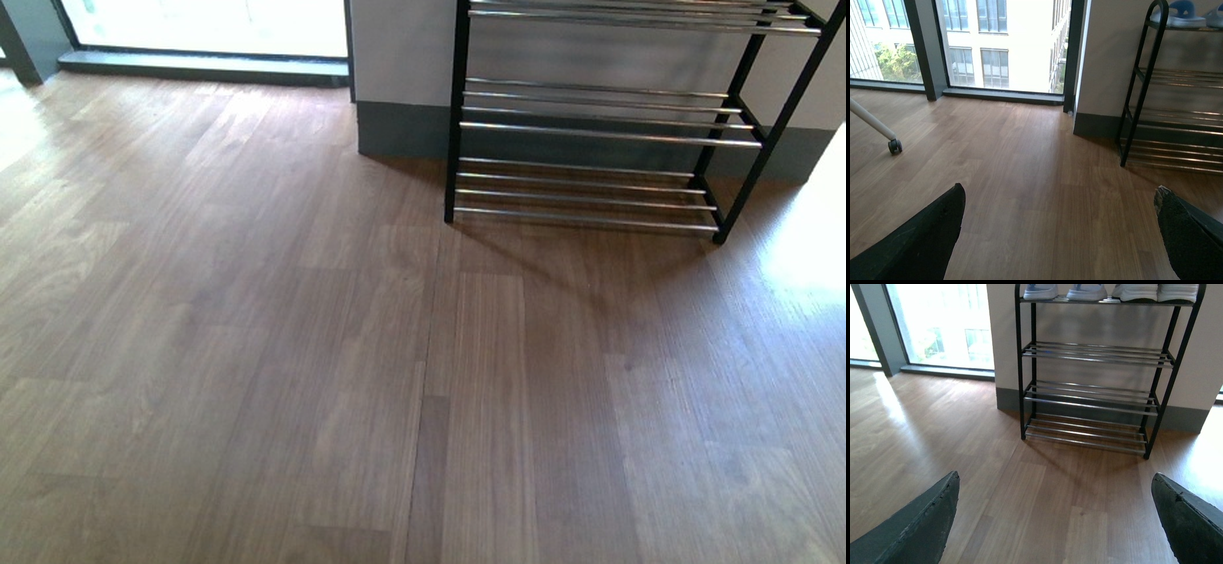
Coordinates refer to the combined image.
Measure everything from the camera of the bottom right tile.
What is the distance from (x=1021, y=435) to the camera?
3.225 ft

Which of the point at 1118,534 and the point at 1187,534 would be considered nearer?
the point at 1187,534

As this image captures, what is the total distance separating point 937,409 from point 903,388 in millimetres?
389

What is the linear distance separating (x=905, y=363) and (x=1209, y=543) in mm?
1897

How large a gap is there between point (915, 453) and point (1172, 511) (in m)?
0.983

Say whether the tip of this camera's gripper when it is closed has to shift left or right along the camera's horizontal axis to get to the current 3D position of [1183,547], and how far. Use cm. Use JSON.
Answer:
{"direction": "right", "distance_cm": 4.3}

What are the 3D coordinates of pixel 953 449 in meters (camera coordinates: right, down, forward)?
(-0.330, 0.091, 0.927)

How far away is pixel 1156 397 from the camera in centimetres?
91.0

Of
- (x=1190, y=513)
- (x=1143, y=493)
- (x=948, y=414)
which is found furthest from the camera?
(x=948, y=414)

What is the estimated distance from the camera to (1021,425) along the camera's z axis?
982 mm

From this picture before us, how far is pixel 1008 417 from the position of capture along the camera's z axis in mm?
1127

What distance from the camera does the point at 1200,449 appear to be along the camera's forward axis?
0.916 m

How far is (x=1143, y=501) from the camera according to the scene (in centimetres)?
70.9

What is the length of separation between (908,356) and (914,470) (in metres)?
1.127

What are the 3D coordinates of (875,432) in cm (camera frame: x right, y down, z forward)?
(-72.0, 2.3, 103.0)

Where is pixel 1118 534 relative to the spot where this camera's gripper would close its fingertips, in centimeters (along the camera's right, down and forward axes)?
(21.3, 26.9, 52.2)

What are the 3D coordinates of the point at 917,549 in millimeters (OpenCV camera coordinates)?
(-36, 37, 70)

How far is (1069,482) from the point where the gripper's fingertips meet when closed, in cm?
70.4

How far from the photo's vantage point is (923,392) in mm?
1359

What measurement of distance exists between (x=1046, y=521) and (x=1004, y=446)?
37.0 cm

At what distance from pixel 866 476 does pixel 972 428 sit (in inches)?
16.61

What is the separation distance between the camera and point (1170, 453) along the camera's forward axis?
89.6 cm

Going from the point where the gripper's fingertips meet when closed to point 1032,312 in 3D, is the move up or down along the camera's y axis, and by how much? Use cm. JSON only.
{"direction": "up", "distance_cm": 46.2}

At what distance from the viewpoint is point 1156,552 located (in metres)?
0.579

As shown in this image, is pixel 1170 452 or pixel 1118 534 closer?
pixel 1118 534

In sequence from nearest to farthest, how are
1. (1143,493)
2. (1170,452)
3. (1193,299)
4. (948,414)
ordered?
(1193,299), (1143,493), (1170,452), (948,414)

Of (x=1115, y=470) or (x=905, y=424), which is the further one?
(x=905, y=424)
